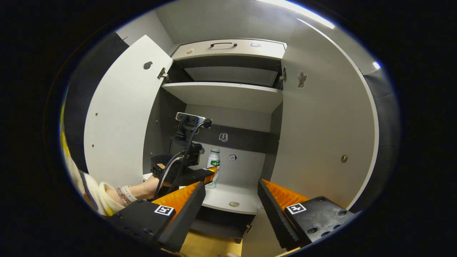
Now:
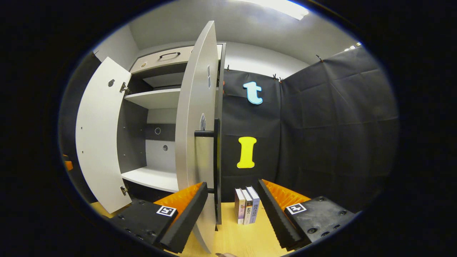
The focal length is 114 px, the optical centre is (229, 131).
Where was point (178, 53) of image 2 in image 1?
[235, 43]
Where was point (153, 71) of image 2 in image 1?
[201, 61]
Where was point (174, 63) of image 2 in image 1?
[229, 54]
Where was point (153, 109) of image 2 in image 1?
[192, 104]
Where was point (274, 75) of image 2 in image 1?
hidden
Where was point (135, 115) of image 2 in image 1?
[170, 108]
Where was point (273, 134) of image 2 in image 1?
hidden
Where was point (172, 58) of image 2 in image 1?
[227, 48]
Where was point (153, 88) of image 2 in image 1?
[194, 82]
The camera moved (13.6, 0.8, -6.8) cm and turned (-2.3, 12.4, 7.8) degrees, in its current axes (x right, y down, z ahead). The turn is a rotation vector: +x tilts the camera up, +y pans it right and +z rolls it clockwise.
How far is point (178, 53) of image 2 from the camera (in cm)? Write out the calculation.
Same point in image 1: (235, 43)
Lens distortion: too large to triangulate
Estimated depth ~ 38.4 cm
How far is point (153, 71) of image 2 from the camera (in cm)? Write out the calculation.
Same point in image 1: (201, 61)
Lens distortion: too large to triangulate
Estimated depth ~ 41.7 cm
